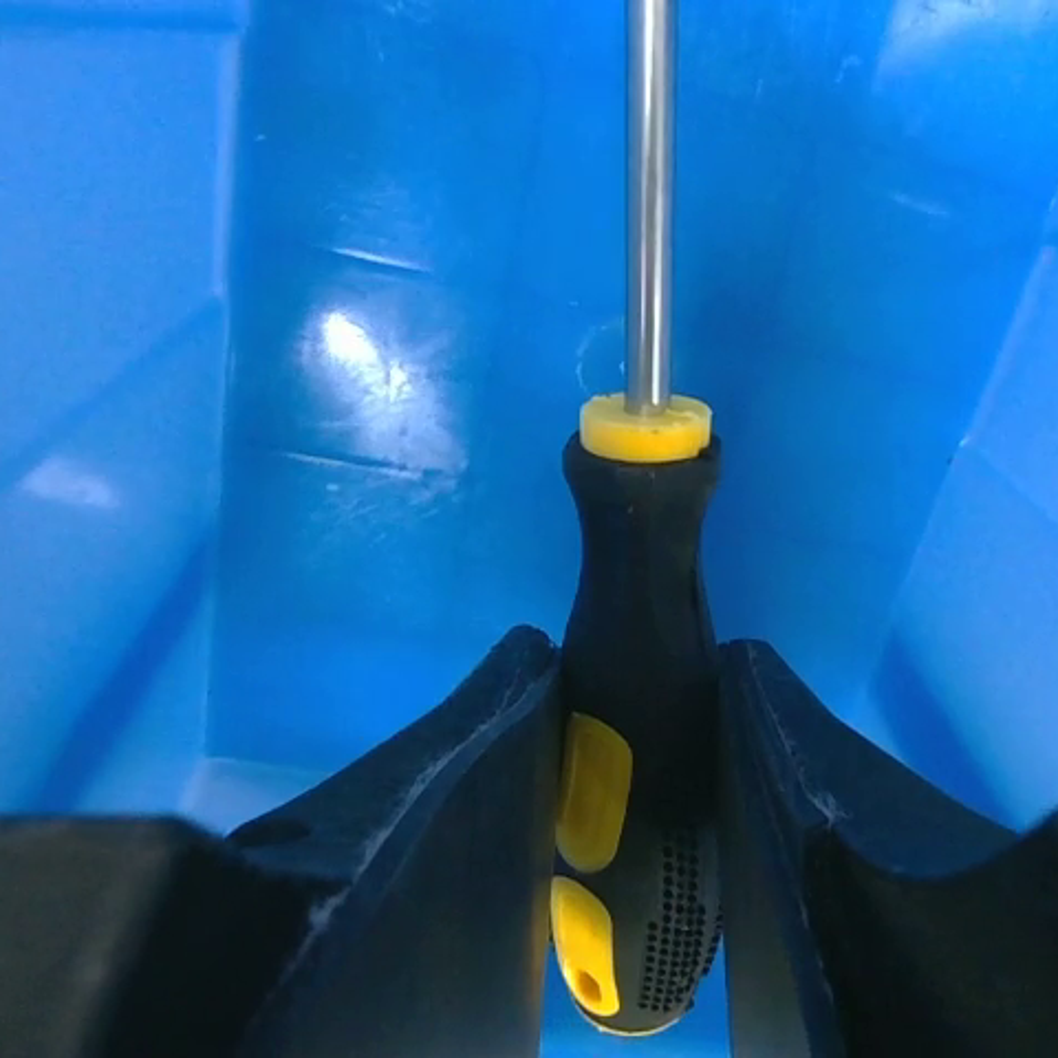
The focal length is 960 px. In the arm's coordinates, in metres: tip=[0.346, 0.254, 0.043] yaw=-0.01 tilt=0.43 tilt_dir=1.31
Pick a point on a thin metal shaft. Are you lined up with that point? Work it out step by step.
Thin metal shaft: at (649, 199)
Spot straight below the gripper: (636, 644)
Gap right in the image ≈ 0.001 m
Gap up in the image ≈ 0.067 m
Image right, in the arm's axes = (cos(yaw), sin(yaw)) = (cos(-0.01), sin(-0.01)) = (1.000, -0.010)
Image up, in the arm's axes = (-sin(yaw), cos(yaw)) = (0.010, 1.000)
Move = gap right × image right + gap up × image up = 0.001 × (1.000, -0.010) + 0.067 × (0.010, 1.000) = (0.002, 0.067) m
New position = tip + move = (0.346, 0.254) + (0.002, 0.067) = (0.348, 0.321) m
Distance to move = √(0.002² + 0.067²) = 0.067 m
Lined up (within 0.02 m)? 0.067 ≥ 0.02, so no
